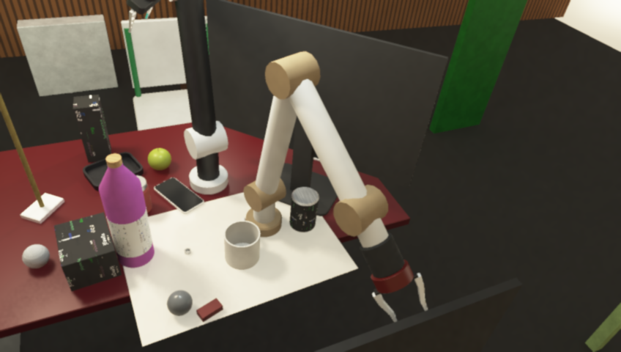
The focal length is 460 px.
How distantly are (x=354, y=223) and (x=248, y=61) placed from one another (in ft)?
1.85

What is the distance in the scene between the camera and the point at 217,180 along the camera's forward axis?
53.56 inches

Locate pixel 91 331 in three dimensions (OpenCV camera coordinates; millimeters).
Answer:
(-882, 628, 1853)

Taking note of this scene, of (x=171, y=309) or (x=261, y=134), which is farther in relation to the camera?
(x=261, y=134)

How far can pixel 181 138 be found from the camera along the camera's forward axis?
1.56 metres

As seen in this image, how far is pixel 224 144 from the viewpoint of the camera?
129.0 centimetres

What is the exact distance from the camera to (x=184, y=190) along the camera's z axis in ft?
4.44

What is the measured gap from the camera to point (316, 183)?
1.43 m

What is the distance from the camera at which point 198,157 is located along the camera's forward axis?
1.27 metres

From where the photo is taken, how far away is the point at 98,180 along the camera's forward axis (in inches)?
53.63

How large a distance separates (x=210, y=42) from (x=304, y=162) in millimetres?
412

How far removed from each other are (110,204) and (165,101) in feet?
4.77

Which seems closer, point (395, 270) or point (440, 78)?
point (395, 270)

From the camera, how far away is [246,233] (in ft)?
3.94

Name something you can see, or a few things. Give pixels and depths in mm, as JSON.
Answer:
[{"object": "box", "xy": [92, 127], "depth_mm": 1353}, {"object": "phone", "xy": [179, 195], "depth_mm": 1335}, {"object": "can", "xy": [303, 209], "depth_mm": 1216}, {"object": "bottle", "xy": [126, 214], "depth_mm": 1022}]

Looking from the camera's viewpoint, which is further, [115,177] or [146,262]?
[146,262]

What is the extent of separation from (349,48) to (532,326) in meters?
1.65

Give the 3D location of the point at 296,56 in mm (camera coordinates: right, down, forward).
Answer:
(-28, -236, 911)
